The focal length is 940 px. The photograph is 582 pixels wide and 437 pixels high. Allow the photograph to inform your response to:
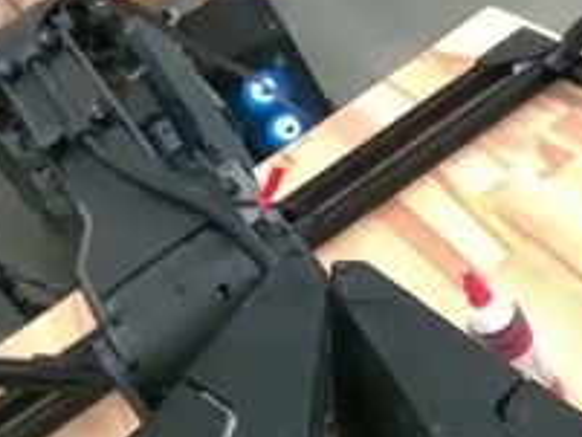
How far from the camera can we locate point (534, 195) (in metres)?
0.763

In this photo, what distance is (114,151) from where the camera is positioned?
14.62 inches

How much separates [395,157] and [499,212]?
0.134 metres

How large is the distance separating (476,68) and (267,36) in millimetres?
1334

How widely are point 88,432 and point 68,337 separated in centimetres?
13.2

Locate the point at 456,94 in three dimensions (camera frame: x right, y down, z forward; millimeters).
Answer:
(155, -119, 893)

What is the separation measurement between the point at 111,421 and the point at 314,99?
5.211 ft

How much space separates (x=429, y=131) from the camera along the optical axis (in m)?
0.869

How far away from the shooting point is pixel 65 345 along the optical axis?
90.5 cm

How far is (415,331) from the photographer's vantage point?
0.288 ft

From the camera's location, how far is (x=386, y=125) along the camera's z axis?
2.974 ft

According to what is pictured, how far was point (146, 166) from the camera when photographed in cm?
36.3

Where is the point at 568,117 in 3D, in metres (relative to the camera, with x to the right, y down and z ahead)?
(0.238, -0.088, 0.815)

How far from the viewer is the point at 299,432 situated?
6.8 cm

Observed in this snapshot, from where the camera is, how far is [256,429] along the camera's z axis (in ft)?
0.225

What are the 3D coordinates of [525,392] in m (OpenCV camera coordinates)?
(0.018, 0.014, 0.076)
